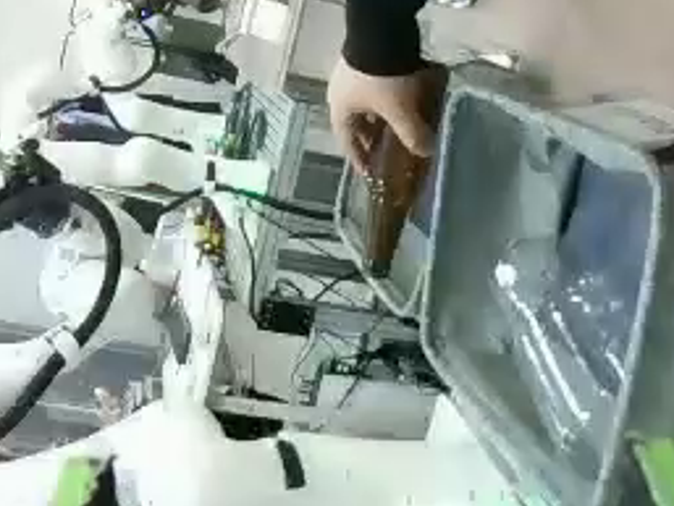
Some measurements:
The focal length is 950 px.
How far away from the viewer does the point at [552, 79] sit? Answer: 799 mm
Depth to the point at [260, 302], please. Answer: 2486 mm
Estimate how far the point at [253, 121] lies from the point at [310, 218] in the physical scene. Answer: 380 mm
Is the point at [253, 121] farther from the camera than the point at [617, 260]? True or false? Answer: true
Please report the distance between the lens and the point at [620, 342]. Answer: 634 mm
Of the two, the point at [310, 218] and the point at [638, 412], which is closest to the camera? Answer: the point at [638, 412]
